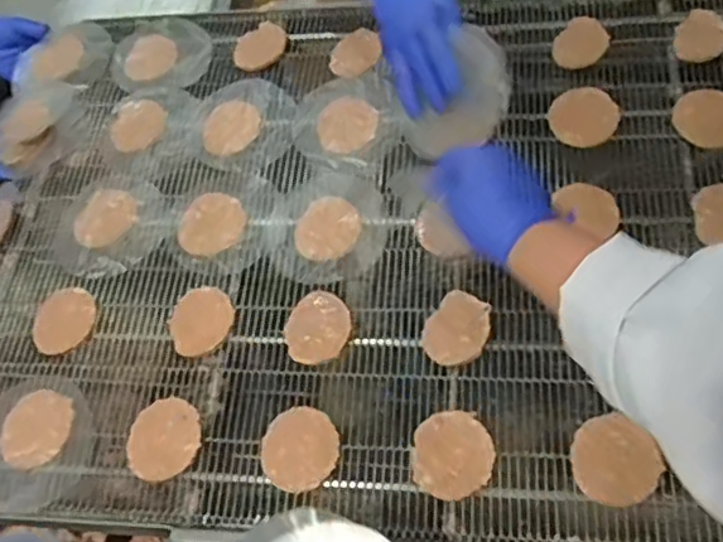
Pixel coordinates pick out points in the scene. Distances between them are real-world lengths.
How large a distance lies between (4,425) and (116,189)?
266 millimetres

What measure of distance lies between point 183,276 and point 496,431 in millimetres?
339

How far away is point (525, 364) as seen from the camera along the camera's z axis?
658mm

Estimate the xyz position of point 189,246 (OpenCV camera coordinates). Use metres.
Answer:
(-0.175, -0.025, 0.762)

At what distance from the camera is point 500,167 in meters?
0.565

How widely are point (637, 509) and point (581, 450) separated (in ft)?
0.195

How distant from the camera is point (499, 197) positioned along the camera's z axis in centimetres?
56.9

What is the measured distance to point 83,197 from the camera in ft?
2.658

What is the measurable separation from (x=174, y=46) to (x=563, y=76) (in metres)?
0.454

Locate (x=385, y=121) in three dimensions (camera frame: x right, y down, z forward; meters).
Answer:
(0.026, -0.160, 0.805)

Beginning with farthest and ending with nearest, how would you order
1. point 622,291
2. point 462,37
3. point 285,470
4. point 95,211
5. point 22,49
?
point 22,49
point 95,211
point 462,37
point 285,470
point 622,291

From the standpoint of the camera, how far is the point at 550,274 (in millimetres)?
524

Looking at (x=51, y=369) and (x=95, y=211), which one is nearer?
(x=51, y=369)

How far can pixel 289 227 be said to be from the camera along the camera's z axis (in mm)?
754

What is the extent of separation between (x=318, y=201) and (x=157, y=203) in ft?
0.576

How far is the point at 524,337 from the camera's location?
667 millimetres

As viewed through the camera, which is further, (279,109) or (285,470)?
(279,109)

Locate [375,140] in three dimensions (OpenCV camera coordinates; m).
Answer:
(0.015, -0.136, 0.784)

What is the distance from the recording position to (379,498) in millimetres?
611

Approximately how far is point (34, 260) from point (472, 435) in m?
0.488

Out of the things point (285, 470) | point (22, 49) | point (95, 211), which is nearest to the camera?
point (285, 470)

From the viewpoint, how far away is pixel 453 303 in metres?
0.687

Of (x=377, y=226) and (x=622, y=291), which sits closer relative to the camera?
(x=622, y=291)
